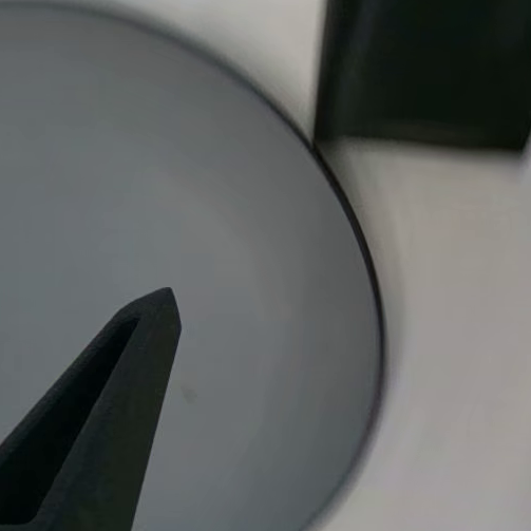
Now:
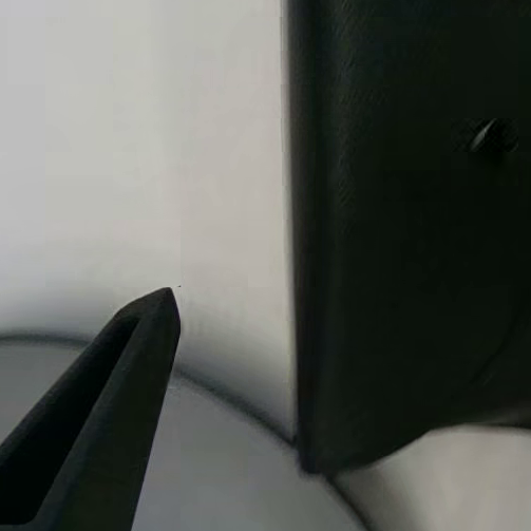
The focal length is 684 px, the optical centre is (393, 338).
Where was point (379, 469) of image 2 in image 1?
[355, 191]
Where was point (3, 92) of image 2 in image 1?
out of view
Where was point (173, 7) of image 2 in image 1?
out of view
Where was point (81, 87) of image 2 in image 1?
out of view
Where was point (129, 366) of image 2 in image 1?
on the gripper
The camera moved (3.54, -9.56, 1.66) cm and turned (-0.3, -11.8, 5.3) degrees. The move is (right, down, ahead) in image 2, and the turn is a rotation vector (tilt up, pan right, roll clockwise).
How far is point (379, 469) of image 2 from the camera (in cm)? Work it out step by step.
Match in image 1: (355, 191)
Lens distortion: small
With the camera's turn undone = (355, 191) rotated by (0.3, 11.8, -5.3) degrees = (483, 184)
Parallax in y = 184 - 469 = -285 px
Pixels from centre = 184 - 338 = -154 px
Depth = (focal length * move down - pixels from centre * move ahead) / parallax = (684 * (-9.56) - (-154) * 1.66) / (-285) = (-6539.04 - (-255.64)) / (-285) = -6283.4 / (-285) = 22.0 cm
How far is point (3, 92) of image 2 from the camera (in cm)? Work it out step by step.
Match in image 1: out of view, so can't triangulate
Estimated depth ≈ 19.9 cm
